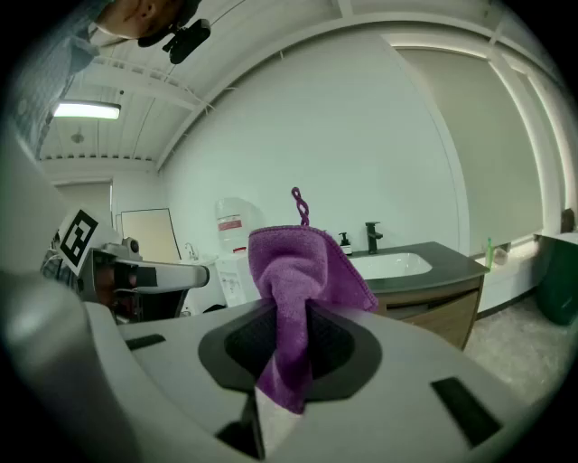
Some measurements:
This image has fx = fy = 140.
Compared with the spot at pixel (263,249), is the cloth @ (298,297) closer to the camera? Yes
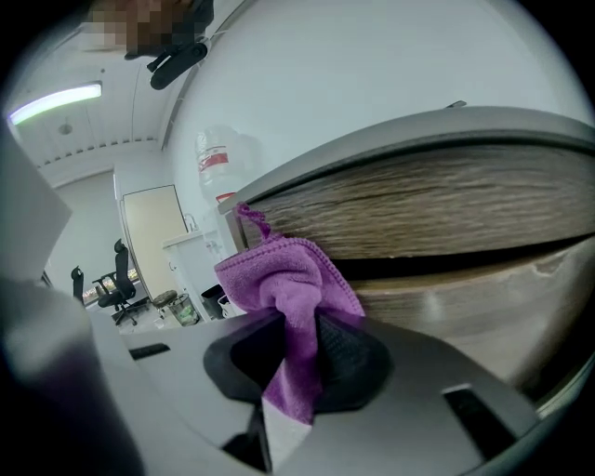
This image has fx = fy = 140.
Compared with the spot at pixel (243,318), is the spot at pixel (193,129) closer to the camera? No
